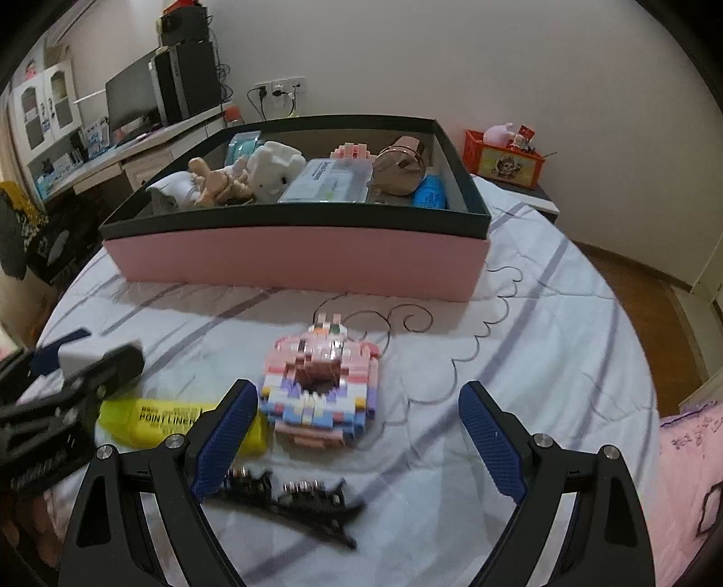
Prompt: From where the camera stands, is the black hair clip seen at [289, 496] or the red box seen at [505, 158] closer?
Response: The black hair clip

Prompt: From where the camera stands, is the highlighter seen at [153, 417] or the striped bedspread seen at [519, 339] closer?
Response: The highlighter

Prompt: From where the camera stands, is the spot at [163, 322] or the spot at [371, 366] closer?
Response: The spot at [371, 366]

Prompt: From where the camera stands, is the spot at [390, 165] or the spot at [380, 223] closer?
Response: The spot at [380, 223]

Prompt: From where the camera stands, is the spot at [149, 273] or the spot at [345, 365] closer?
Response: The spot at [345, 365]

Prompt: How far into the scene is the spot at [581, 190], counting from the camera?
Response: Approx. 103.9 centimeters

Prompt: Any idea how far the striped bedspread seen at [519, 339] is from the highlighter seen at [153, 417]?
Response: Approx. 19.6 centimeters

